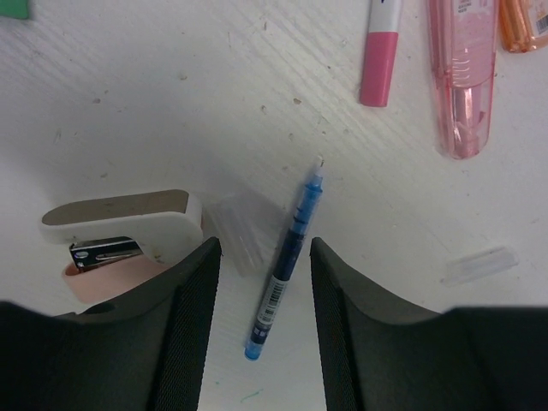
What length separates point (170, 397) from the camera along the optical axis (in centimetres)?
8.4

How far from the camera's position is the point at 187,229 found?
0.448ft

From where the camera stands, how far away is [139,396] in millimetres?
70

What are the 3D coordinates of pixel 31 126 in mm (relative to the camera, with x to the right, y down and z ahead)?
(-102, -34, 136)

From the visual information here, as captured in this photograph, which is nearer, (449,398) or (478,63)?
(449,398)

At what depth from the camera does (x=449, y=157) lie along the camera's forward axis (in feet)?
0.573

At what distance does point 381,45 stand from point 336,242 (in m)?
0.098

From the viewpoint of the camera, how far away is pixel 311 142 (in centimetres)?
15.9

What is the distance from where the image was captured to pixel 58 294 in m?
0.165

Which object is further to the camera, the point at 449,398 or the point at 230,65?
the point at 230,65

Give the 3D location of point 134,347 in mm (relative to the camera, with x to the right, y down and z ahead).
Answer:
(-27, 26, 62)

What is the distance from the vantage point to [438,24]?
14.0 cm

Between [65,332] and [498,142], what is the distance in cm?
20.3

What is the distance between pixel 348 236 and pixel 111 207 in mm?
117

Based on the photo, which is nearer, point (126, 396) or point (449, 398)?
point (449, 398)

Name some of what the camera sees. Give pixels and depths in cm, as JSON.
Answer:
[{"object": "blue pen", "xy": [291, 244], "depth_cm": 17.0}]

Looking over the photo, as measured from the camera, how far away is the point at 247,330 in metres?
0.194

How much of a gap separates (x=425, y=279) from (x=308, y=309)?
0.075 meters
